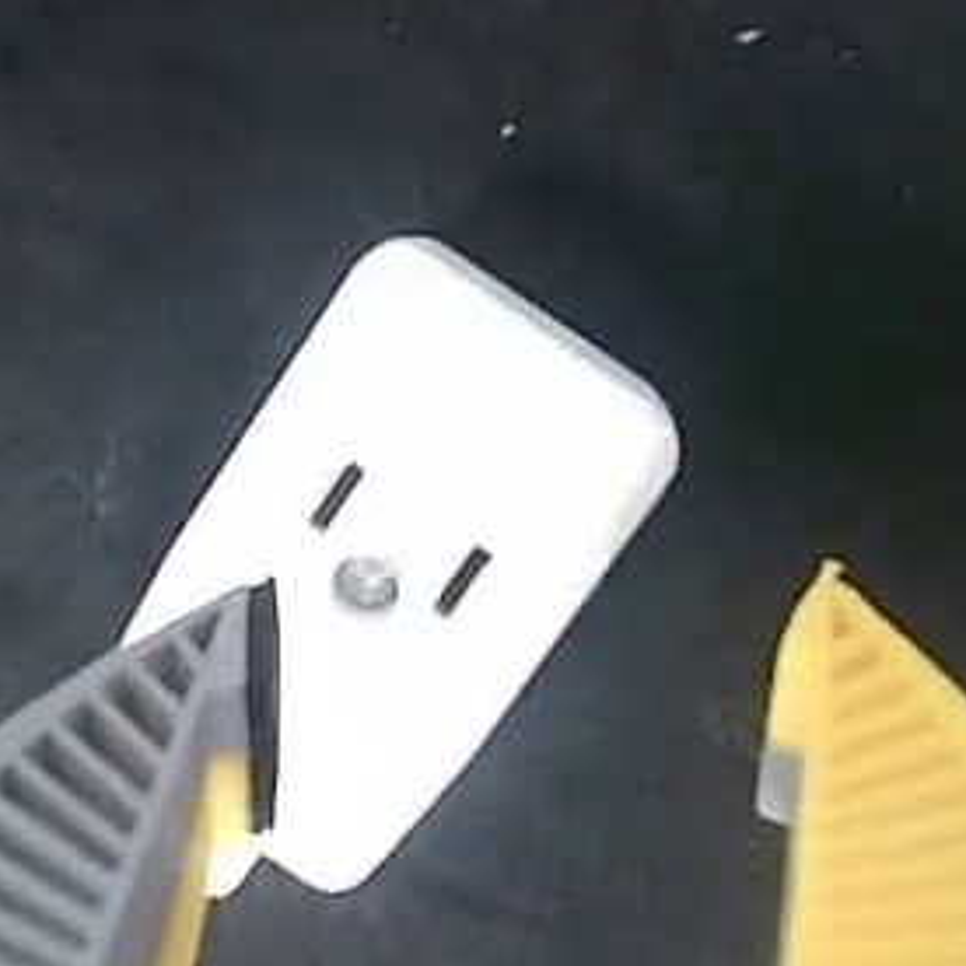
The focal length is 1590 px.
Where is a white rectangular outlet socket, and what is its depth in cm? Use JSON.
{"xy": [449, 446], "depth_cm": 12.7}
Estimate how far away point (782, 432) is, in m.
0.14
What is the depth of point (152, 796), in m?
0.10
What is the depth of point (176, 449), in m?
0.15
